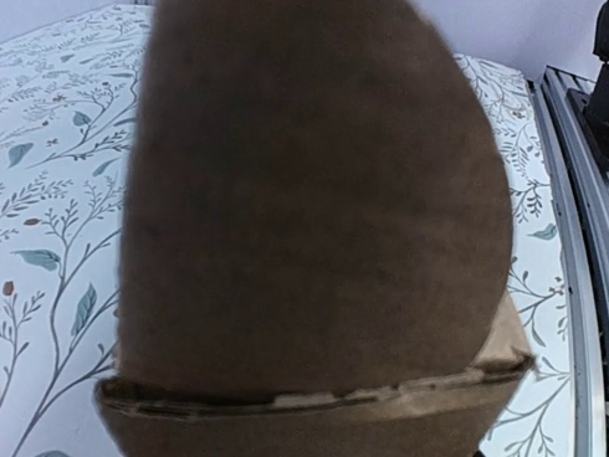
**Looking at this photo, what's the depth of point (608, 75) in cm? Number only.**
31.3

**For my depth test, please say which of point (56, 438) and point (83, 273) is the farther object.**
point (83, 273)

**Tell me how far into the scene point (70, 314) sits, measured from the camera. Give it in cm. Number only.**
16.0

